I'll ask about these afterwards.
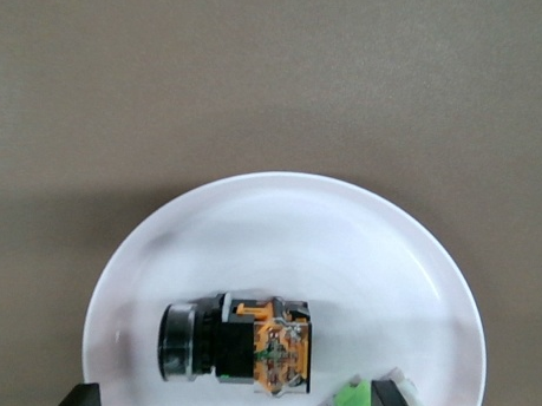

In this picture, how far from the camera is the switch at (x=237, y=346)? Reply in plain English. Roughly 19.2 cm from the viewpoint.
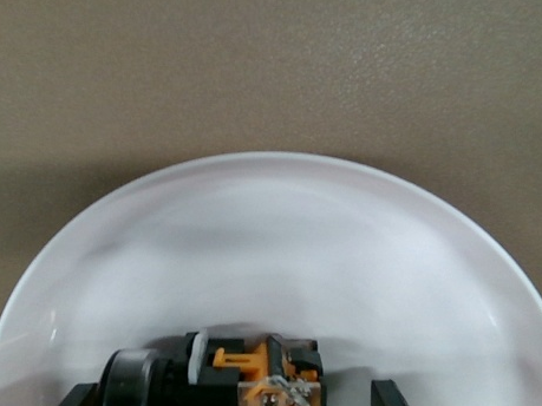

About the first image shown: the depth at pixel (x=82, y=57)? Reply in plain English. I'd estimate 20.9 cm.
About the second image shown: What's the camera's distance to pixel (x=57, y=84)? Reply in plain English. The camera is 14.3 cm from pixel (x=57, y=84).
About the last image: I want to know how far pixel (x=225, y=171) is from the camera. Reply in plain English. About 13.3 cm from the camera.
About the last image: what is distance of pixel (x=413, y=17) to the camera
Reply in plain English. About 13.6 cm.
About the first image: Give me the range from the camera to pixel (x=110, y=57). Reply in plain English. Depth: 20.9 cm.
